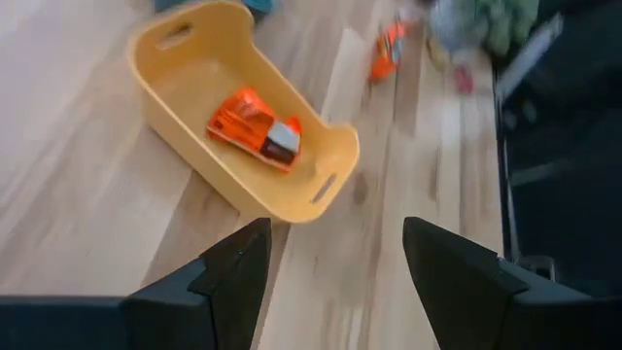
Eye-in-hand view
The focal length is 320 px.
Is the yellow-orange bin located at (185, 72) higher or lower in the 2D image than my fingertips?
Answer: In the 2D image, the yellow-orange bin located at (185, 72) appears higher than the fingertips.
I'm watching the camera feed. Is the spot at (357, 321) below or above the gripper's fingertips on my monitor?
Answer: In the image, the spot at (357, 321) is below the gripper's fingertips.
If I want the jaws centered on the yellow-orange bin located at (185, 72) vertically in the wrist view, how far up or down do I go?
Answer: Approximately 4.9 centimeters up.
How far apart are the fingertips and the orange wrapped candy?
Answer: Estimated at 14.5 centimeters.
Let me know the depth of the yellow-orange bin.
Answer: Looks like 23.8 centimeters.
